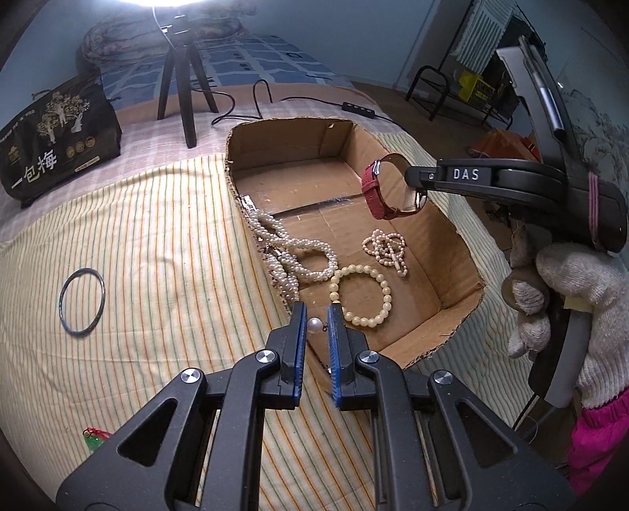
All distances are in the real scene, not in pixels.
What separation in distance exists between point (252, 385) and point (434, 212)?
9.03 inches

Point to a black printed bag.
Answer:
[55,140]

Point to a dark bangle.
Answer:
[81, 301]

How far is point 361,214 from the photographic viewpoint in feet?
0.90

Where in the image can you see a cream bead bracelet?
(364,295)

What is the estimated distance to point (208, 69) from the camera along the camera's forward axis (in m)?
0.53

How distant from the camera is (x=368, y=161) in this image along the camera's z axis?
285 mm

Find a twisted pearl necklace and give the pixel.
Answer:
(291, 252)

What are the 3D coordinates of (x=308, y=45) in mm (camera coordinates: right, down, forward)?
(-42, -1388, 1226)

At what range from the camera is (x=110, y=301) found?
16.0 centimetres

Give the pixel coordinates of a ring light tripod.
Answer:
(181, 75)

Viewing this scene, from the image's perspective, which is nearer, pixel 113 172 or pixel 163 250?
pixel 163 250

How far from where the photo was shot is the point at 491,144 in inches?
46.15

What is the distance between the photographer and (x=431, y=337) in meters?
0.17

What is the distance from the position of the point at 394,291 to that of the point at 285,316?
0.357ft

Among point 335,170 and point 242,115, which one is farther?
point 242,115

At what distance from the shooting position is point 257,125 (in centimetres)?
23.5

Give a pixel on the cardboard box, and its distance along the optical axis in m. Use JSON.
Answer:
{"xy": [452, 244], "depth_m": 0.215}

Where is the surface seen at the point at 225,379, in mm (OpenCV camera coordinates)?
(-31, 46, 71)

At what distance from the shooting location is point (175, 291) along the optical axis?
0.18m

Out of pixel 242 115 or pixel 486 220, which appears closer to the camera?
pixel 242 115

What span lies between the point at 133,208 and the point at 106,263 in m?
0.07

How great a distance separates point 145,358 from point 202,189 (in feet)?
0.61
